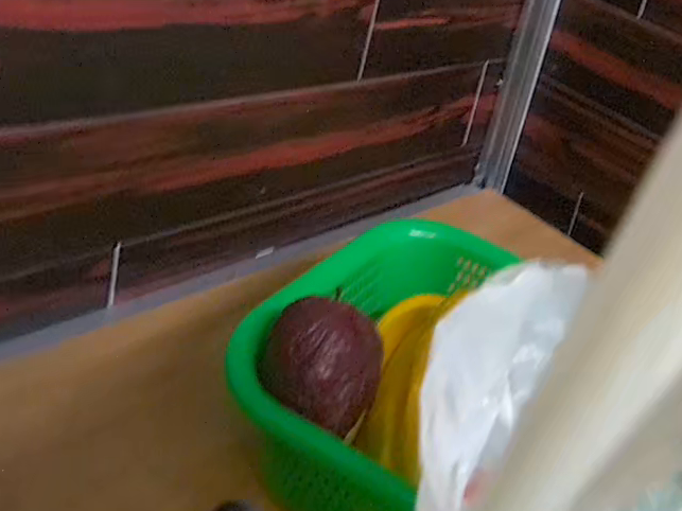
1. How far apart, point to point, are the surface at <679, 41> and the surface at <351, 265>, in millimeters? Number only.
457
2. which one closer to camera, the surface at <330, 383> or the surface at <508, 53>?
surface at <330, 383>
3. How much farther away does the surface at <679, 41> sit than the surface at <351, 265>, in millimeters? Number only.
162
4. Depth estimate for the surface at <357, 334>, please. [millimeters] Number only.
450
5. Depth of the surface at <343, 198> from the viewer, in millimeters? Number only.
786
6. depth from camera for the surface at <287, 173>
[millimeters] Number only.
706
7. what's the real distance the surface at <287, 173> to the surface at <330, 383>
[millimeters] Number only.
306
